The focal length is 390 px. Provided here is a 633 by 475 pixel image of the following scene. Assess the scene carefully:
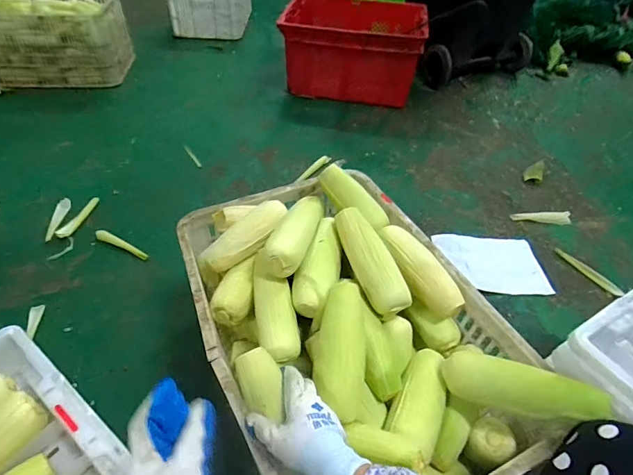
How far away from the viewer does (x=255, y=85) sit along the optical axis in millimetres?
1958

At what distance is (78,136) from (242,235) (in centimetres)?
125.2

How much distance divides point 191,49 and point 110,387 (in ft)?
7.171

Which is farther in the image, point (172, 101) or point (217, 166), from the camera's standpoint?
point (172, 101)

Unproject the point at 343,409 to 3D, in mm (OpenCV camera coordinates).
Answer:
(35, 235, 529)

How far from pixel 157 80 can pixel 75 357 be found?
159.9 cm

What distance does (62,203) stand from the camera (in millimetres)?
1241

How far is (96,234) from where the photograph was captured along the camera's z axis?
3.723 feet

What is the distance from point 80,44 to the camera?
178.3 centimetres

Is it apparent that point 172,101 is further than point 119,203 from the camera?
Yes

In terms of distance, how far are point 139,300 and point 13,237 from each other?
1.736ft

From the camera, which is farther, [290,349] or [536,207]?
[536,207]

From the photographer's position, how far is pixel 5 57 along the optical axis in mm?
1749

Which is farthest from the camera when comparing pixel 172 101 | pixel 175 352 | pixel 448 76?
pixel 448 76

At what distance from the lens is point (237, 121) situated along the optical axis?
165.4cm

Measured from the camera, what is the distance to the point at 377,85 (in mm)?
1833

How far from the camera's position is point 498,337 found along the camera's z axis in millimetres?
636

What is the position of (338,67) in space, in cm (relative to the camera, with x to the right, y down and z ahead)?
(9.5, -76.4, 173.8)

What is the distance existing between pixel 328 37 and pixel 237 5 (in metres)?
1.017

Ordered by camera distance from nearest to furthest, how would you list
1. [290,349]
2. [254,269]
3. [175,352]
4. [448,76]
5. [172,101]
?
[290,349] < [254,269] < [175,352] < [172,101] < [448,76]

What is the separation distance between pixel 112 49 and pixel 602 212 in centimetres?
222.3

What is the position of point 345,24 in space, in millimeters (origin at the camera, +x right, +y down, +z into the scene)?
(149, -1129, 2059)

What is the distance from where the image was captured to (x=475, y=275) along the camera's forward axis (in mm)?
1188
